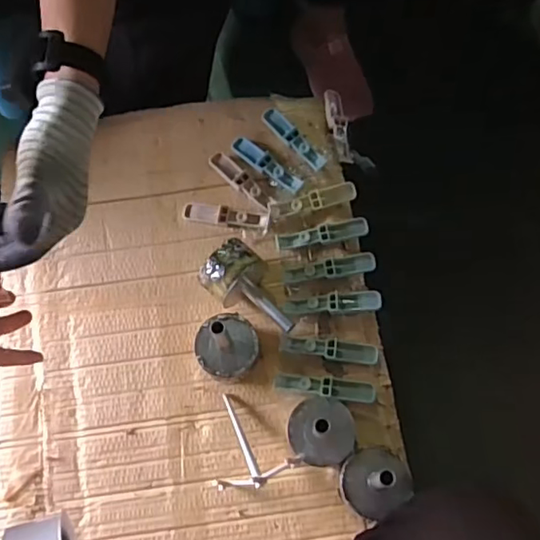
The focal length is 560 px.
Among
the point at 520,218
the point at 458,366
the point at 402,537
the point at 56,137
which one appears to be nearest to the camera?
the point at 402,537

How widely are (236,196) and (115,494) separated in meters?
0.339

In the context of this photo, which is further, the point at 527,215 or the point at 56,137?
the point at 527,215

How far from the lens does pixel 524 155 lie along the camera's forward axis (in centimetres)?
132.1

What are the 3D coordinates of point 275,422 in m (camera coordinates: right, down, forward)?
(0.006, 0.154, 0.567)

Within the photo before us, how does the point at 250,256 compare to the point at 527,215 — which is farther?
the point at 527,215

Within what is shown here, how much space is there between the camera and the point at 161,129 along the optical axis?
0.691 metres

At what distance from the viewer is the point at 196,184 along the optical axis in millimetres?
660

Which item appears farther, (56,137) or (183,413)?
(183,413)

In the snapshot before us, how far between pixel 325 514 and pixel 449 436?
56.3cm

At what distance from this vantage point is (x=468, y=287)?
1090 mm

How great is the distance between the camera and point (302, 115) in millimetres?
701

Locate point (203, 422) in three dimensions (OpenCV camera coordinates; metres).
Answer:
(-0.067, 0.153, 0.568)

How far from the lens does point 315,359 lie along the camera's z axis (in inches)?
22.98

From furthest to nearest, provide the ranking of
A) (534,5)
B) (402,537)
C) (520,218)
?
(520,218) → (534,5) → (402,537)

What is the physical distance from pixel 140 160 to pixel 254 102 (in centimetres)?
16.0

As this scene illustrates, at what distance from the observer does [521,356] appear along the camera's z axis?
5.138 ft

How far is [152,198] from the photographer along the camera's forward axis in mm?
660

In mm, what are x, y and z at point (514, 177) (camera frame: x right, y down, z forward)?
(587, -221, 1348)

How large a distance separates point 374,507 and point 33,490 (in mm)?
326

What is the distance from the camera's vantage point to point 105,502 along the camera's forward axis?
54.2 centimetres

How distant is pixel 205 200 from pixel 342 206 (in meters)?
0.159

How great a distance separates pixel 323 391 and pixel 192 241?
22.2 cm
